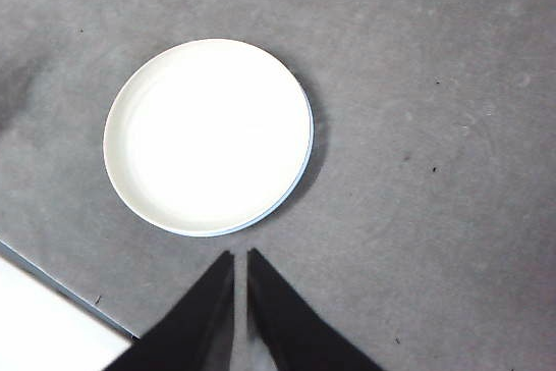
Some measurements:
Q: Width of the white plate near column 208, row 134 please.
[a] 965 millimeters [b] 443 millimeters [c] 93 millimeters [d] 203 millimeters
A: [d] 203 millimeters
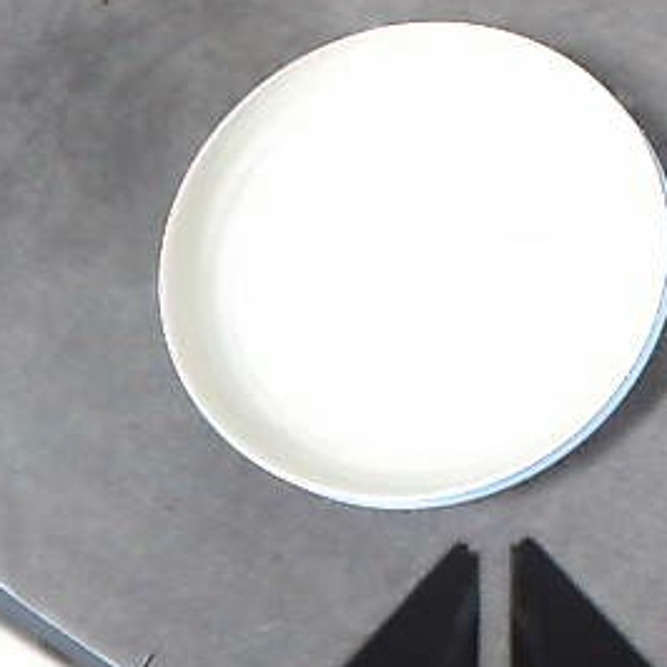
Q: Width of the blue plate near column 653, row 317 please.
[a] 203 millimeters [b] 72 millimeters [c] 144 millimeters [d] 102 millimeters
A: [a] 203 millimeters
